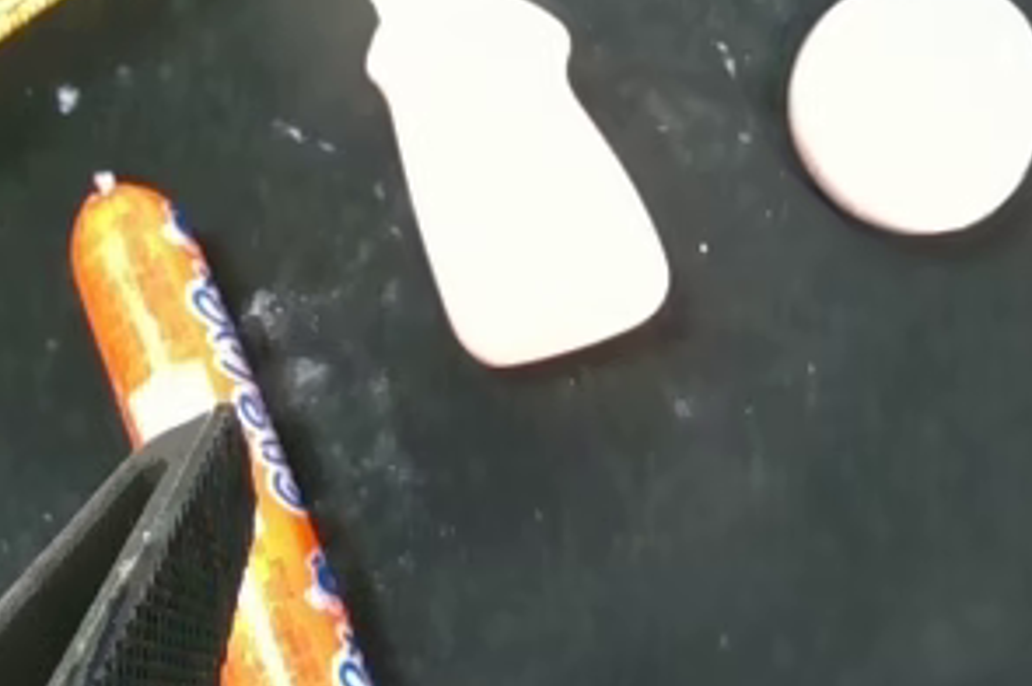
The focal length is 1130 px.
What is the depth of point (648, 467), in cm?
28.2
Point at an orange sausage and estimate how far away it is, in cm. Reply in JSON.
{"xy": [299, 677], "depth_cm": 23.0}
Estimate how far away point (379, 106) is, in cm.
29.8
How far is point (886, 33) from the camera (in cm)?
29.4
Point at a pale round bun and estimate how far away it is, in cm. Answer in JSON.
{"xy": [921, 71], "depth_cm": 29.3}
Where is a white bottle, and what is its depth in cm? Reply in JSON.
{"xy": [547, 257], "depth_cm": 26.6}
